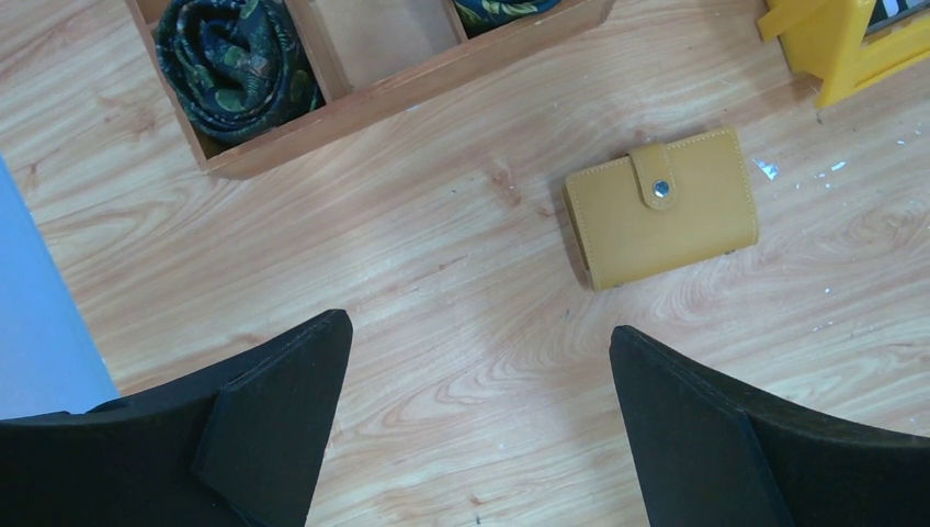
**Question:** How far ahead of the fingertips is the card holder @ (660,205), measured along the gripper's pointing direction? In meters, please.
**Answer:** Something like 0.129 m.

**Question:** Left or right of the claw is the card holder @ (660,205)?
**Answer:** Right!

